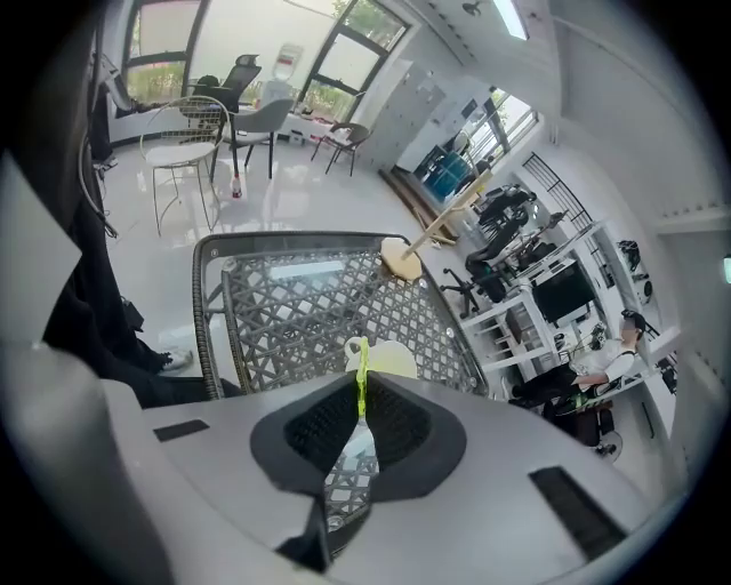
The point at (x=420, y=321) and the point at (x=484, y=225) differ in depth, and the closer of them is the point at (x=420, y=321).
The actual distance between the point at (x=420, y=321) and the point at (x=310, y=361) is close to 0.29 m.
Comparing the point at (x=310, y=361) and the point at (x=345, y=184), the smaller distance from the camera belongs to the point at (x=310, y=361).
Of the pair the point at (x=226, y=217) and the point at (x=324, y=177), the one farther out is the point at (x=324, y=177).
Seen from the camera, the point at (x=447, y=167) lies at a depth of 2.80 m.
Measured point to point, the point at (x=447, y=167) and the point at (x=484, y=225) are 1.59 m apart.
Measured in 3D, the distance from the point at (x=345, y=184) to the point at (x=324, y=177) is 0.26 m.
